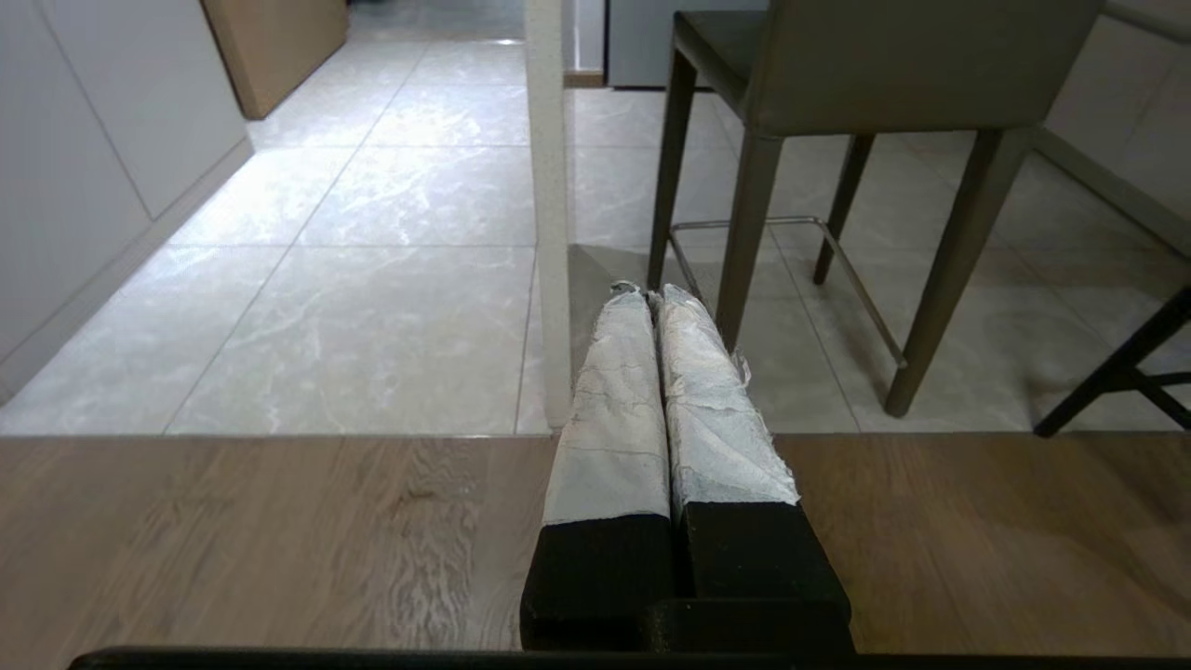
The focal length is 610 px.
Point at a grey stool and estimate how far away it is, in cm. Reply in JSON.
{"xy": [858, 68], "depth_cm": 64.1}
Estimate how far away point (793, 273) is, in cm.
137.4
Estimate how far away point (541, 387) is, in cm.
109.0
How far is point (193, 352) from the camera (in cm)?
113.5
